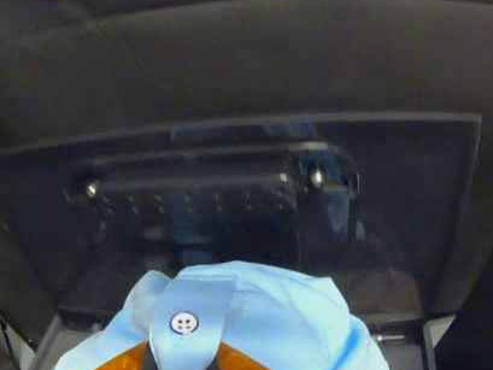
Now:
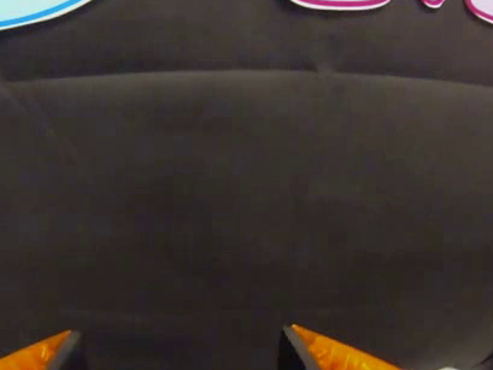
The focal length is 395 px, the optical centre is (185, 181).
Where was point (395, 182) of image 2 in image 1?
[400, 80]
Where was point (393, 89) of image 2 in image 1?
[382, 5]
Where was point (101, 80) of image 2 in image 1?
[164, 12]
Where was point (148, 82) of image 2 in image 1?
[198, 11]
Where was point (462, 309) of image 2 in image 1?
[492, 215]
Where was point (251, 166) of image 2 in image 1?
[281, 70]
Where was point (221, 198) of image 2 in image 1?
[262, 97]
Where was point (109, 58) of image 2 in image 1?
out of view
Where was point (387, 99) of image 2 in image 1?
[378, 13]
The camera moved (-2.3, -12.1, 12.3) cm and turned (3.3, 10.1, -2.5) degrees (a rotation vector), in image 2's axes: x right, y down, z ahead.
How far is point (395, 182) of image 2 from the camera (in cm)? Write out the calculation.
Same point in image 1: (400, 80)
Lens distortion: too large to triangulate
Depth ≈ 40.2 cm
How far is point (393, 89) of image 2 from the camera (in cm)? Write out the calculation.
Same point in image 1: (382, 5)
Lens distortion: too large to triangulate
Depth ≈ 35.0 cm
